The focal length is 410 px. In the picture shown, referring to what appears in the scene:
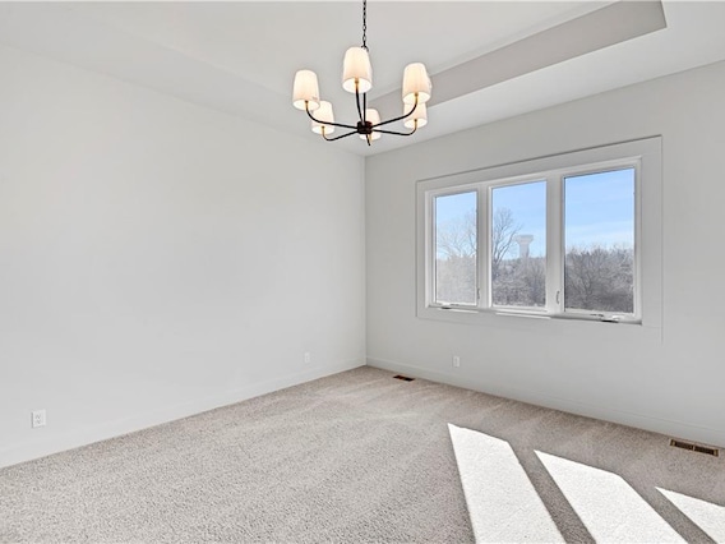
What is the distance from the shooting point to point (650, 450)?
2.77 meters

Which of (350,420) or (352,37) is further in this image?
(350,420)

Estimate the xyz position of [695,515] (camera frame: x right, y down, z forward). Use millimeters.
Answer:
(1720, 1257, 2060)

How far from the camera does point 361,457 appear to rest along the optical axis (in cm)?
278

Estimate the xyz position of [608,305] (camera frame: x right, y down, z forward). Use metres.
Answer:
(2.06, 0.28, 3.37)

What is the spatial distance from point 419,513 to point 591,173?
9.86ft

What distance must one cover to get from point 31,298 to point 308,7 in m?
2.62

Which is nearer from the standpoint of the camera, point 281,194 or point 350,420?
point 350,420

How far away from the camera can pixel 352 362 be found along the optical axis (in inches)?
200

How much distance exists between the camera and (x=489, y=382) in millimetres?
4036

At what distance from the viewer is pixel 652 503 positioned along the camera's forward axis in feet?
7.11

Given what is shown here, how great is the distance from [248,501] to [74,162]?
258cm

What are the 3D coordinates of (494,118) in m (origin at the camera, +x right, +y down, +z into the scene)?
(1.26, -1.46, 3.85)

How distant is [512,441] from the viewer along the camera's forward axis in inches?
117

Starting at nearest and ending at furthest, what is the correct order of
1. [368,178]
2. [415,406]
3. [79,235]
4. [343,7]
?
[343,7]
[79,235]
[415,406]
[368,178]

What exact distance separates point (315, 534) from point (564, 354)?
257 cm

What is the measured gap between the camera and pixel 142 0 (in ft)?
8.05

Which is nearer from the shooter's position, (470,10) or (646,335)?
(470,10)

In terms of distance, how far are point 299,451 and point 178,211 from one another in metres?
2.19

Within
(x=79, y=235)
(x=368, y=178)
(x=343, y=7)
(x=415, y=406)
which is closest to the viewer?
(x=343, y=7)

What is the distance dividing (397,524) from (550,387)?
2.17m

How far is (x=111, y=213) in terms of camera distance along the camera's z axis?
125 inches

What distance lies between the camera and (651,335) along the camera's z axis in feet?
10.0
